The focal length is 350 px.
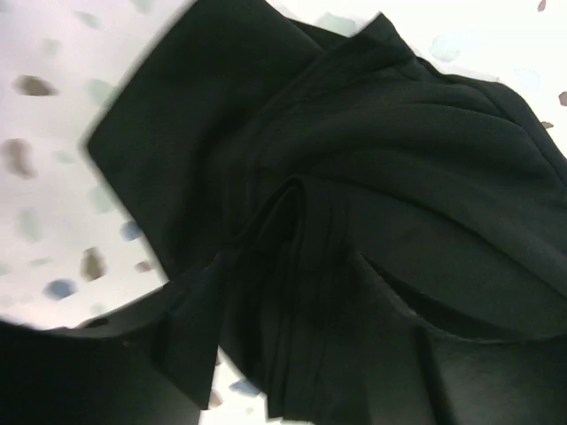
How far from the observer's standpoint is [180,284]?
103 mm

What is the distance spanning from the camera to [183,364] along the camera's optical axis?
0.291 ft

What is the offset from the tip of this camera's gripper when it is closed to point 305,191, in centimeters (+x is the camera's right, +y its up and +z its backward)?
(0.8, 2.9, 0.1)

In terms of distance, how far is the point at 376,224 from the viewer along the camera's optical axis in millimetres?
153

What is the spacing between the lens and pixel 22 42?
0.148 meters

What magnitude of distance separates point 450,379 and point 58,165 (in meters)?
0.183

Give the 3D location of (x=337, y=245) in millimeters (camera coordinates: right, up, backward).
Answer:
(21, -12, -155)

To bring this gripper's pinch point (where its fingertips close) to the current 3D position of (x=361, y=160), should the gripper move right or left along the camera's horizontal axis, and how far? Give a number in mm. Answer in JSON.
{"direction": "right", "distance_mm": 31}

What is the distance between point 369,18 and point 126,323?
14.3 centimetres

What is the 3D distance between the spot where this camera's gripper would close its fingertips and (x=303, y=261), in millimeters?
10

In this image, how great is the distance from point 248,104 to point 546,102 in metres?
0.131

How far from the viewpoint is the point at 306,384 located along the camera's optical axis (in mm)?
176

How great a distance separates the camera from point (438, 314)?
8.0cm

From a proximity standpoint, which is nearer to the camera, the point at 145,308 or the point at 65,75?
the point at 145,308

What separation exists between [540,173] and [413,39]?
0.258 ft

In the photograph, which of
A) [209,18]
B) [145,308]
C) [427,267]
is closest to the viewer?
[145,308]

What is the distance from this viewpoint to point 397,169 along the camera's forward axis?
0.147 m

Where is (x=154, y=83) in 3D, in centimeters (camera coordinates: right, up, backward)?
(-5.7, 5.6, -14.5)

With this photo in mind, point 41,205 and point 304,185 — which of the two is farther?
point 41,205

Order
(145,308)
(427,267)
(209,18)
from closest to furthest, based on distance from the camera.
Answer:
(145,308) < (209,18) < (427,267)

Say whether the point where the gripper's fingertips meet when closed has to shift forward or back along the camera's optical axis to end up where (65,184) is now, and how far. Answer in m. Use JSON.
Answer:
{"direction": "forward", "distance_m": 0.020}

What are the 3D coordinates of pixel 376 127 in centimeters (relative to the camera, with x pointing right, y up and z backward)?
(3.5, 3.7, -14.2)

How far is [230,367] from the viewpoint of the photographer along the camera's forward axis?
205 mm

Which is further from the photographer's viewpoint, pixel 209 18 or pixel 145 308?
pixel 209 18

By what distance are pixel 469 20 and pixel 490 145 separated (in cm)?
5.3

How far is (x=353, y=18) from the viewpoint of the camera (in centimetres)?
14.3

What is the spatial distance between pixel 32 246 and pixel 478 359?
210 millimetres
